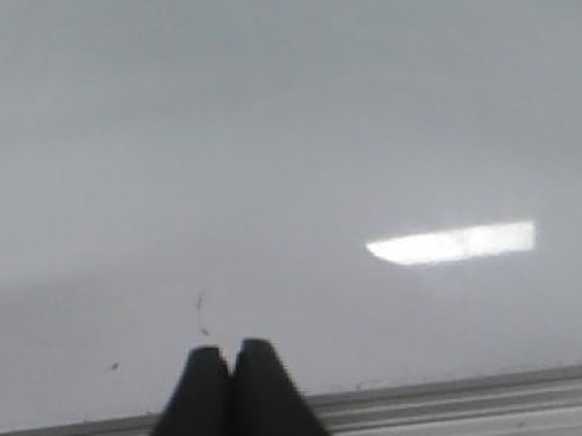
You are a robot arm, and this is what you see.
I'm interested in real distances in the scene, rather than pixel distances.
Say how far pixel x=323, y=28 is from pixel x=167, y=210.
0.053 meters
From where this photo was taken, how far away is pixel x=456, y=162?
It's about 0.169 meters away.
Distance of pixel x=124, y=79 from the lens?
I'd estimate 0.173 meters.
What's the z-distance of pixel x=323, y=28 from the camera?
Its depth is about 0.170 meters.
